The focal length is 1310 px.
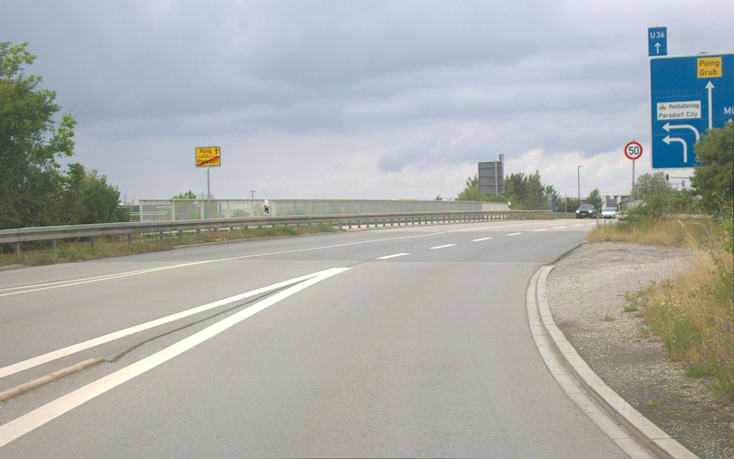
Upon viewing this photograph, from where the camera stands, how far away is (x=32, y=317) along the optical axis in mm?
17690

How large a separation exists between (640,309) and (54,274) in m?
15.1

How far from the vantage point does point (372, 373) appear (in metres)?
12.2

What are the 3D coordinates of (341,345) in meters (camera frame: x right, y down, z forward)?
(-0.25, 1.31, 14.40)

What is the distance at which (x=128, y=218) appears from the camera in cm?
4288

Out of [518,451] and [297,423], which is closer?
[518,451]

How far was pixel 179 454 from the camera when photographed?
8.25 m

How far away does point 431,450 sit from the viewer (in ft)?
27.7

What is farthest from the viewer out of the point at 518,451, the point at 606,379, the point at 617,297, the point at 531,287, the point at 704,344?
the point at 531,287

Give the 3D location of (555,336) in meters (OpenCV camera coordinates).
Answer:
(2.22, 1.28, 15.22)

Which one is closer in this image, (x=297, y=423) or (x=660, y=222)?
(x=297, y=423)

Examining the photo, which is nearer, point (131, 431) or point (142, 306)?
point (131, 431)

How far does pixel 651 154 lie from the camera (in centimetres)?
4091

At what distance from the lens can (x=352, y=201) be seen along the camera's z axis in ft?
211

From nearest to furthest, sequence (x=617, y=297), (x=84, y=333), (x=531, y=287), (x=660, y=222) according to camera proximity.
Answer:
(x=84, y=333) < (x=617, y=297) < (x=531, y=287) < (x=660, y=222)

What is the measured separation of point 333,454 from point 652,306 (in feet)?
32.1

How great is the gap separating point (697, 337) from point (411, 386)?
2.67 m

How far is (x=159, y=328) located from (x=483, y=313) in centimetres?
466

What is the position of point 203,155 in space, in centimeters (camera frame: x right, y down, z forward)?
(-519, -221, 4220)

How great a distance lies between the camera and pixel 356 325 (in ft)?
54.6

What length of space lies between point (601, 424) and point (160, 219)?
36080 mm

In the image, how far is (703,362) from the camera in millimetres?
10805

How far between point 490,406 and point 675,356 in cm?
293
